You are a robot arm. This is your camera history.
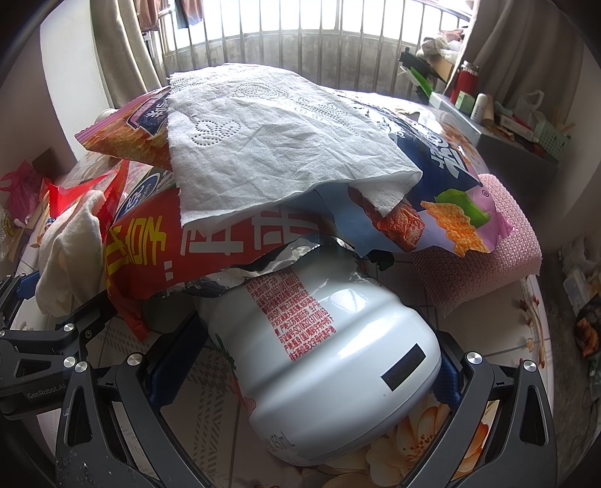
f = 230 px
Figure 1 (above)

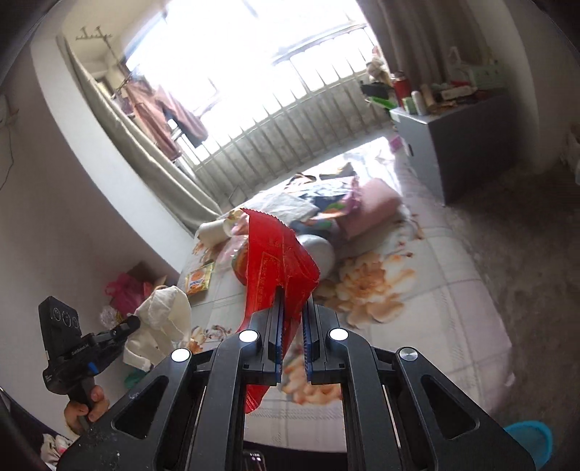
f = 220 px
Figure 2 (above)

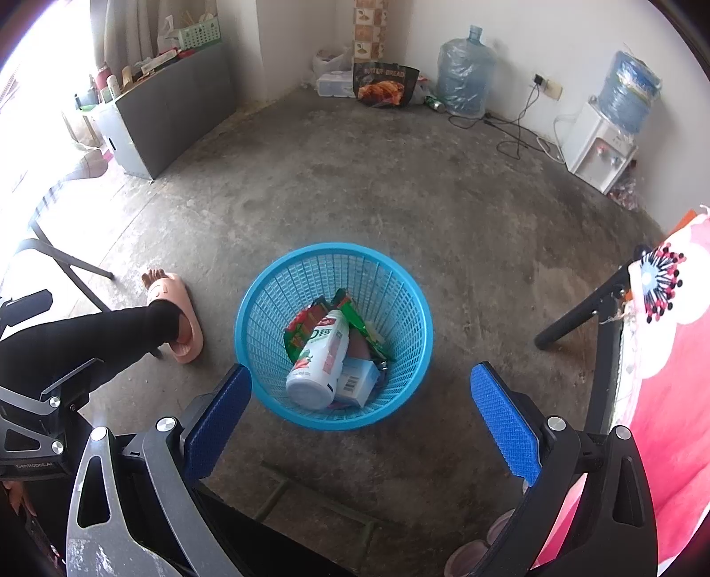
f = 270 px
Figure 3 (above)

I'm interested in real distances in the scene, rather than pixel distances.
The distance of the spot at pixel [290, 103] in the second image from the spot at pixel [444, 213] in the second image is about 1.7 metres.
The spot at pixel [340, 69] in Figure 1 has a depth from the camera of 1.4 metres.
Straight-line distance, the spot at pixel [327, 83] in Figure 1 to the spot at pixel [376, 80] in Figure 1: 0.4 metres.
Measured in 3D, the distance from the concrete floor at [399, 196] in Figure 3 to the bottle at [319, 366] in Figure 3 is 0.6 metres.
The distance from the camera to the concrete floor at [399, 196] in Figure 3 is 0.8 metres.
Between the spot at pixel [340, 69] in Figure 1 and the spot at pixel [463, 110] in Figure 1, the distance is 1.3 metres.
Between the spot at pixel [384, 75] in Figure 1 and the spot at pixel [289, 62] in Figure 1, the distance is 0.8 metres.
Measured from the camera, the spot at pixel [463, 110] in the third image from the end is 0.6 metres away.
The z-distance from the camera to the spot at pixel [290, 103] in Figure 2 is 1.8 metres.
